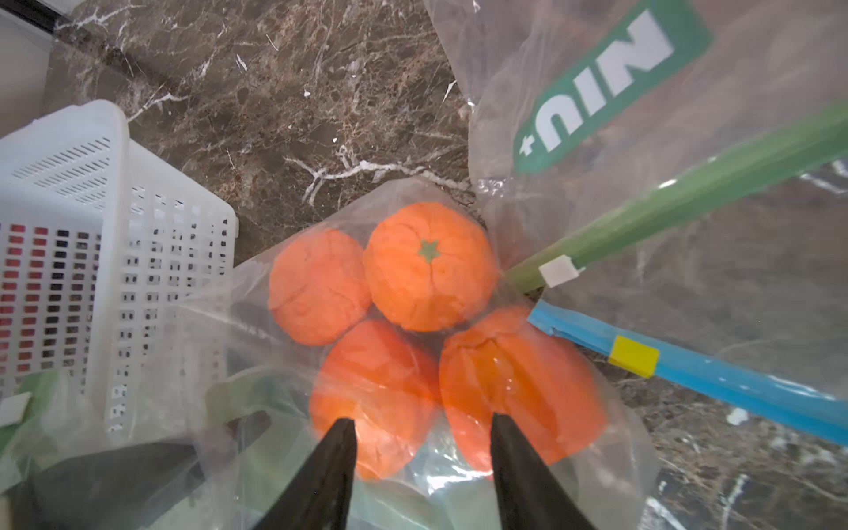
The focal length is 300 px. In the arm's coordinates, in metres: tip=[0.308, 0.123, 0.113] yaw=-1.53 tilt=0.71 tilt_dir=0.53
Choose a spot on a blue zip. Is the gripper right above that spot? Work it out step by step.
Blue zip: pixel (734, 385)
Spot straight below the gripper: (460, 396)
Gap right in the picture: about 0.098 m
Gap up in the picture: about 0.013 m
Picture right, in the arm's axes = (cos(yaw), sin(yaw)) = (cos(-1.53), sin(-1.53)) = (0.041, -0.999)
Picture up, in the arm's axes = (-sin(yaw), cos(yaw)) = (0.999, 0.041)
Move = gap right * picture right + gap up * picture up = 0.098 * (0.041, -0.999) + 0.013 * (0.999, 0.041) = (0.017, -0.097) m
Goal = tip + move = (0.308, 0.123) + (0.017, -0.097) = (0.325, 0.026) m
Length of the move = sqrt(0.017^2 + (-0.097)^2) = 0.098 m
Lined up (within 0.02 m)? 0.098 >= 0.02, so no
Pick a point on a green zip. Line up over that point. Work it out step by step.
Green zip: pixel (688, 192)
Spot straight below the gripper: (460, 396)
Gap right in the picture: about 0.077 m
Gap up in the picture: about 0.068 m
Picture right, in the arm's axes = (cos(yaw), sin(yaw)) = (cos(-1.53), sin(-1.53)) = (0.041, -0.999)
Picture up, in the arm's axes = (-sin(yaw), cos(yaw)) = (0.999, 0.041)
Move = gap right * picture right + gap up * picture up = 0.077 * (0.041, -0.999) + 0.068 * (0.999, 0.041) = (0.071, -0.074) m
Goal = tip + move = (0.308, 0.123) + (0.071, -0.074) = (0.379, 0.049) m
Length of the move = sqrt(0.071^2 + (-0.074)^2) = 0.103 m
Lined up before moving (within 0.02 m)? 0.103 >= 0.02, so no
